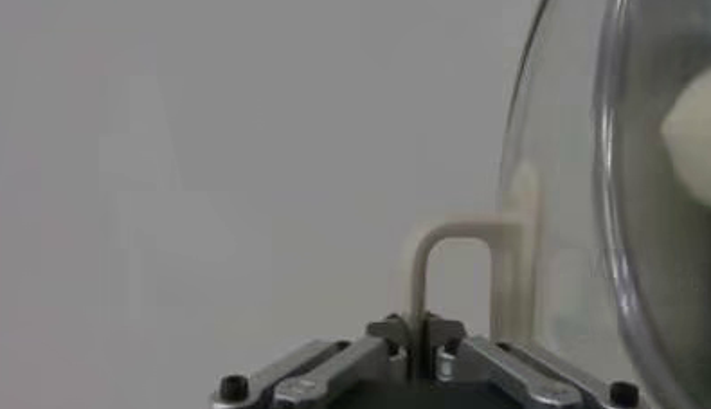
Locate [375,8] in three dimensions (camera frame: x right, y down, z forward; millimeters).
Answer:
(18, -178, 529)

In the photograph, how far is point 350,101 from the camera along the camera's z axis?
537 mm

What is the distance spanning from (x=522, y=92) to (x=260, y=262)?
0.930 feet

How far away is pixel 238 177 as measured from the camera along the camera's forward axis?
551 mm

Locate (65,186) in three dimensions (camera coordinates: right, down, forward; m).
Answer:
(-0.267, -0.017, 0.561)

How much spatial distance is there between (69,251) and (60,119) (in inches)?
4.79

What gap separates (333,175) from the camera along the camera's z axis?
1.778 ft

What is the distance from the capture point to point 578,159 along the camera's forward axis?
511 mm

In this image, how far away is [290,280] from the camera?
1.806 feet

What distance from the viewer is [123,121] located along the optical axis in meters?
0.554

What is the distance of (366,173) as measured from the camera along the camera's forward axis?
1.769ft

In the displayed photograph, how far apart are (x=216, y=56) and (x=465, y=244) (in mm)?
284

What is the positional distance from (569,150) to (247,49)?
30.5cm

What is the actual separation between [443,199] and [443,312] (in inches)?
4.05

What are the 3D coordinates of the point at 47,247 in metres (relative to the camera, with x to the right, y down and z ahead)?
(-0.285, 0.039, 0.567)

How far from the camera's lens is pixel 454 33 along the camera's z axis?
20.60 inches

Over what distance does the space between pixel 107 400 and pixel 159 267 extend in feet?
0.440

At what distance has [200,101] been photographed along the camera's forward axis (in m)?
0.549
